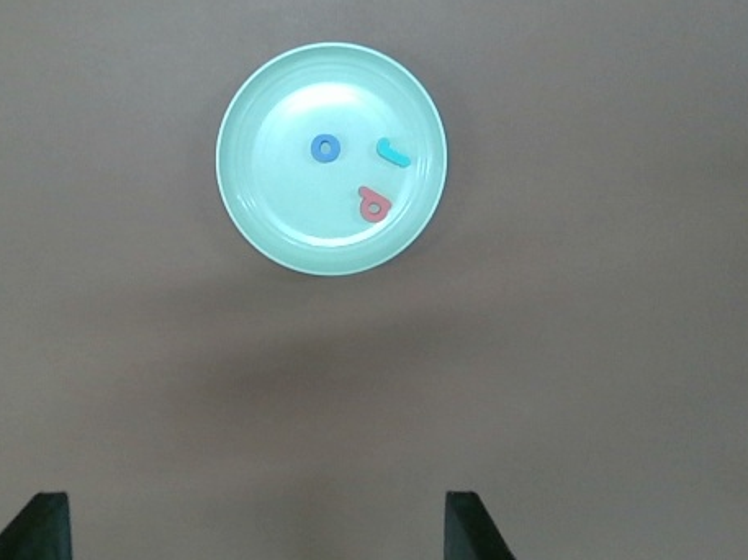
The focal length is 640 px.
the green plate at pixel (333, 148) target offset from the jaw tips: 0.039 m right, 0.131 m up and 0.409 m forward
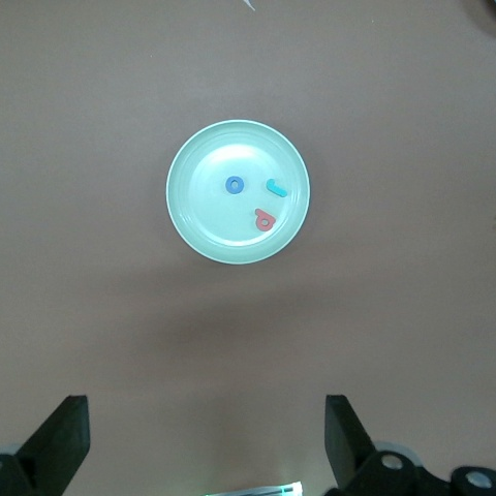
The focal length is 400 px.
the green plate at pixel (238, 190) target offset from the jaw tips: 0.016 m right, 0.114 m up and 0.418 m forward
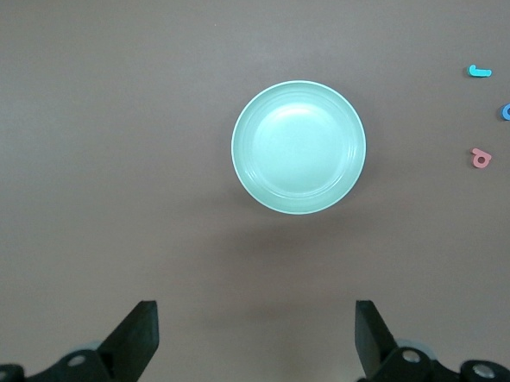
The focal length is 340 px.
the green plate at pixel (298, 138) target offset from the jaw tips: 0.039 m right, 0.097 m up and 0.356 m forward
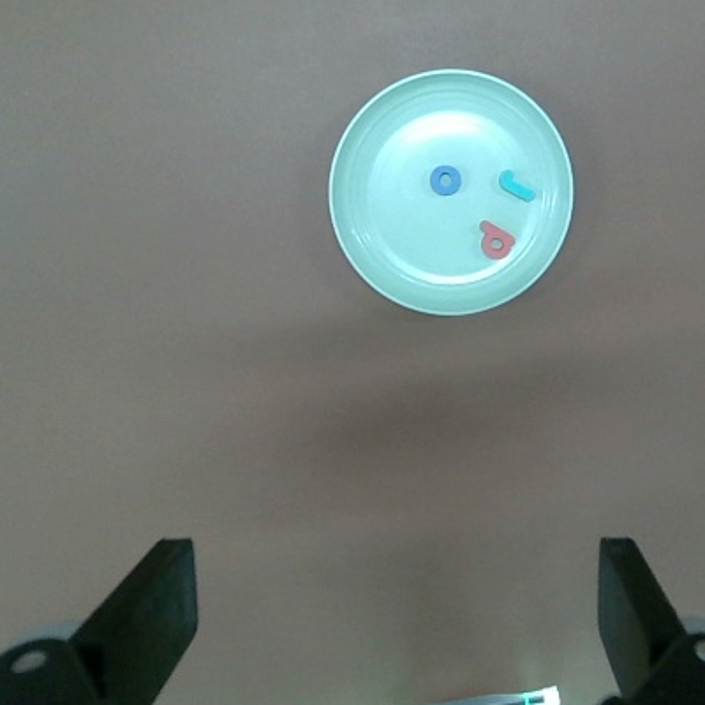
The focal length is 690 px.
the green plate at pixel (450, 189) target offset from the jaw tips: 0.016 m right, 0.114 m up and 0.420 m forward
